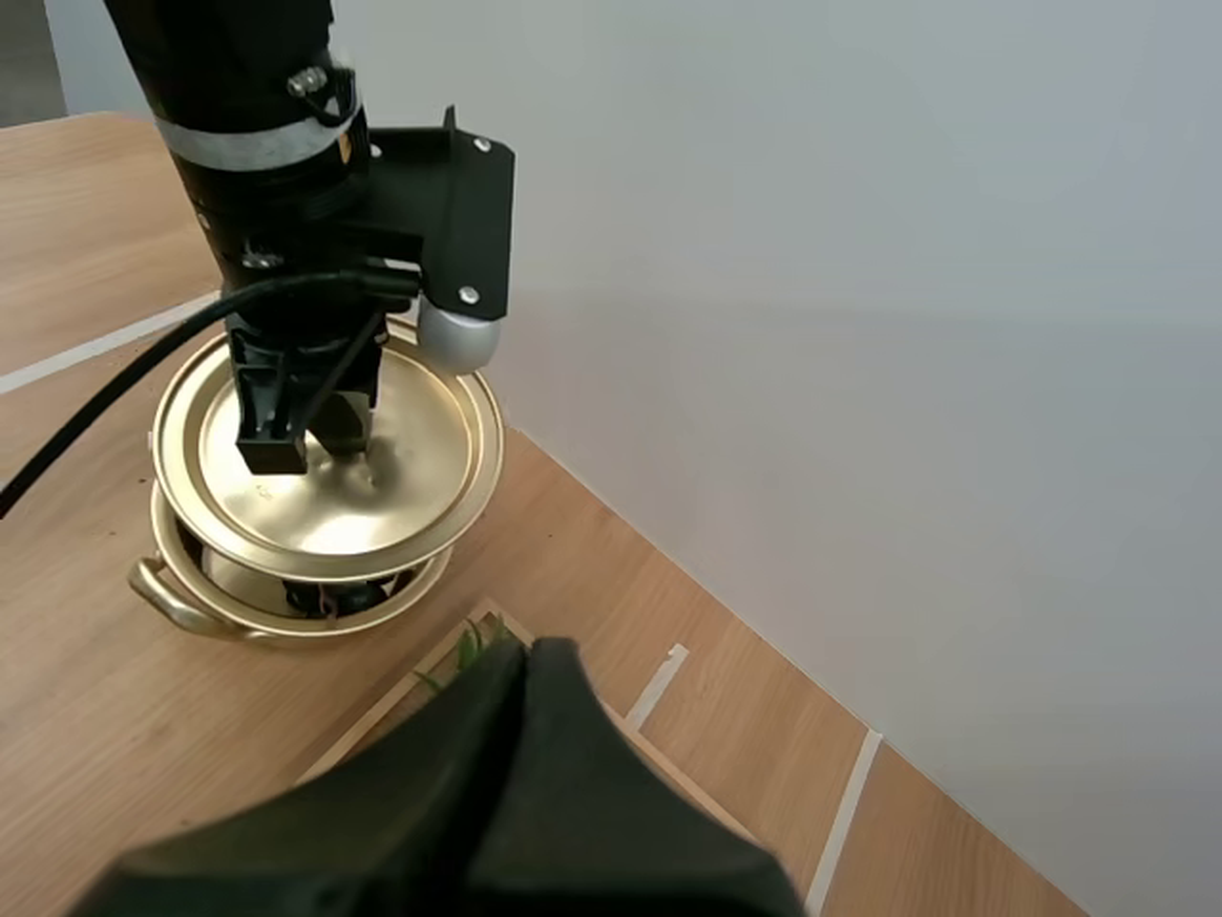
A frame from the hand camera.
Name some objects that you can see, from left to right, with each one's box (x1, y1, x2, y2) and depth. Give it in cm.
1. gold metal pot: [128, 485, 451, 646], 36.9 cm
2. wooden tray: [296, 598, 754, 842], 43.9 cm

